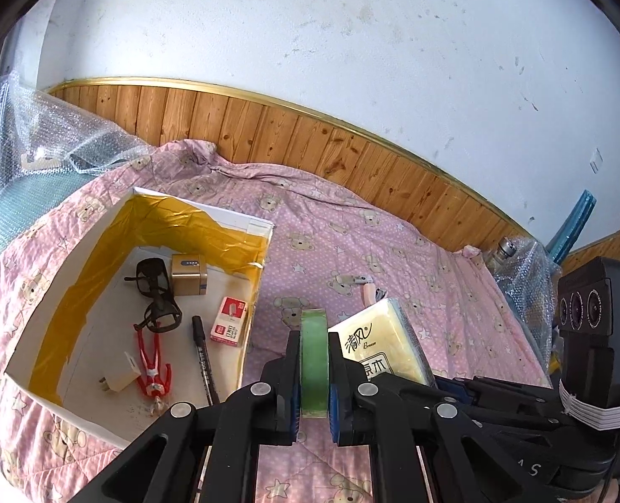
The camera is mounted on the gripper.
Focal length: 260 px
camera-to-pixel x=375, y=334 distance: 14.2 cm
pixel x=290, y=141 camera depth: 62.6 cm
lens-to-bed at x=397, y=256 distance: 64.9 cm
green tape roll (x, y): x=314, y=361
